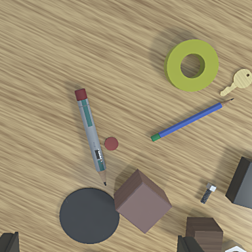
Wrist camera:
Break down the path from the hand to the roll of tape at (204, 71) into its three gripper-frame parts.
About 0.137m to the right, 0.075m up and 0.261m forward.

gripper to the block at (141, 201): go left or go right?
For the block at (141, 201), it's right.

If the jaws kept going straight ahead, would they pass within 0.03m of the marker at (91, 133)?
yes

In a straight line, how far is the cube at (205, 233) from the fingertips?
Close to 0.312m.

